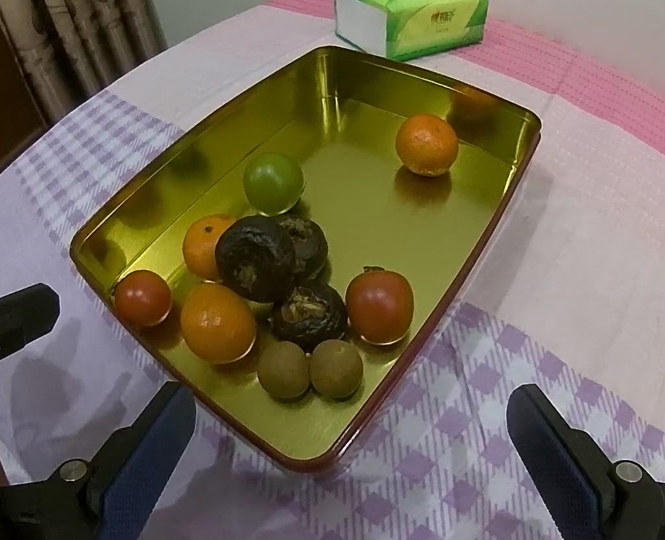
<question>The point at (95, 529) further away than the green fruit @ (273, 183)?</question>
<answer>No</answer>
<question>Measured from the camera, is the point at (615, 174) farther than the point at (425, 379)?</question>
<answer>Yes</answer>
<question>Looking at this photo, is the point at (447, 2) or the point at (239, 105) farther from where the picture was taken? Answer in a sentence.</question>
<answer>When the point at (447, 2) and the point at (239, 105) are compared by camera distance, the farther is the point at (447, 2).</answer>
<question>Please report the distance between the lens and the point at (217, 501). Answer in a sentence.</question>
<answer>The distance between the lens and the point at (217, 501) is 156 mm.</answer>
<question>Please report the distance between the lens and the point at (168, 492). Answer in a sentence.</question>
<answer>The point at (168, 492) lies at roughly 158 mm from the camera.</answer>
<question>how far apart the point at (615, 174) and the green fruit @ (273, 183)
Answer in a sentence.</question>
<answer>Taking depth into account, the point at (615, 174) and the green fruit @ (273, 183) are 255 mm apart.</answer>
<question>how far apart the point at (168, 492) and the point at (425, 379)
Answer in a sentence.</question>
<answer>distance from the point at (168, 492) to the point at (425, 379) is roughly 136 mm</answer>
